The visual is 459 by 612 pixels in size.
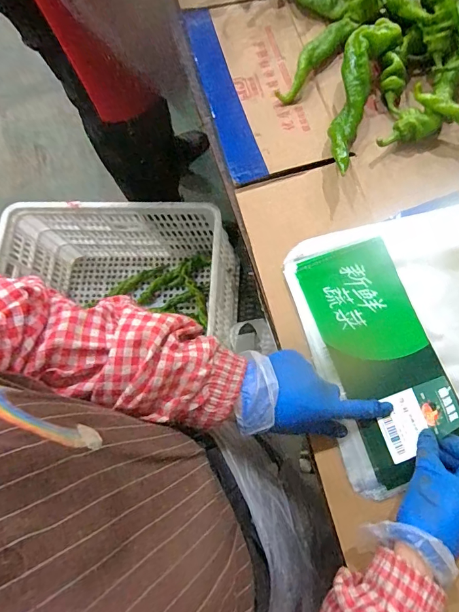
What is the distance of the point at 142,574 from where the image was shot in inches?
7.48

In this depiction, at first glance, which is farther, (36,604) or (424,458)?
(424,458)

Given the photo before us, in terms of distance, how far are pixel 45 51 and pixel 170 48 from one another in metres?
0.261

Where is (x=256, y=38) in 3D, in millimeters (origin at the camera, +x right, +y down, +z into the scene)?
(47, -361, 541)

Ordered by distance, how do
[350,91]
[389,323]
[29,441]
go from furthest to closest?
[350,91] > [389,323] > [29,441]

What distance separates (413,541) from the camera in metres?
0.259

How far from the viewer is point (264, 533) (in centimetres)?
32.5

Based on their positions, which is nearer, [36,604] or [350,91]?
[36,604]

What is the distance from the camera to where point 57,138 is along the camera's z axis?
1791 millimetres

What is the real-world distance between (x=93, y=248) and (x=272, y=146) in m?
1.103

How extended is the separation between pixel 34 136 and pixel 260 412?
1.861m

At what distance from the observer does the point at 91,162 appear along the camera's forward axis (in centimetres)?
174.5

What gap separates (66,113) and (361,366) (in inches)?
70.41

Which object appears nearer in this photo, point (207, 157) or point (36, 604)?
point (36, 604)

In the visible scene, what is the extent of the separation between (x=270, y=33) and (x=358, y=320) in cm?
41.8

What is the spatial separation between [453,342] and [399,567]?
207 mm

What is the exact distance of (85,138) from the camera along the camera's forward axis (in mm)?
1727

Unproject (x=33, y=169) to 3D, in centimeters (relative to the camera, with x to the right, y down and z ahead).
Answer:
(-71.5, -53.0, 174.3)

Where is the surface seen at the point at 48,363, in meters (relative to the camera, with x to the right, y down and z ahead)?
(-0.119, 0.041, 0.310)

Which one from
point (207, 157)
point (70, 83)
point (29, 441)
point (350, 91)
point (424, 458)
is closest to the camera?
point (29, 441)

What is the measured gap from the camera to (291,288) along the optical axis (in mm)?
424

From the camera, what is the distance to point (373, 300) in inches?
15.45

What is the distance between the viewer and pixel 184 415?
323mm
